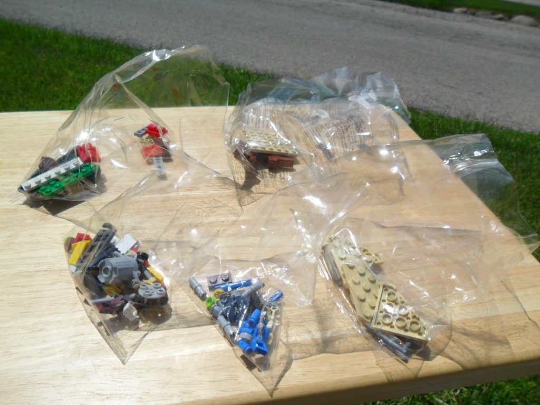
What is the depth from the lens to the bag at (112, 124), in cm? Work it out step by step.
Opposite edges: (17, 187), (224, 116)
Real size parallel to the image plane ≈ 18.1 cm
Apparent size = √((224 - 17)² + (187 - 116)²) = 219 px
Focal length ≈ 420 px
Depth = focal length · real size / apparent size = 420 · 18.1 / 219 = 34.7 cm
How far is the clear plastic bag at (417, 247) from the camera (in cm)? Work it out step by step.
Opposite edges: (435, 139), (433, 356)
Real size parallel to the image plane ≈ 14.4 cm
Apparent size = √((435 - 433)² + (356 - 139)²) = 217 px
Depth = focal length · real size / apparent size = 420 · 14.4 / 217 = 27.9 cm
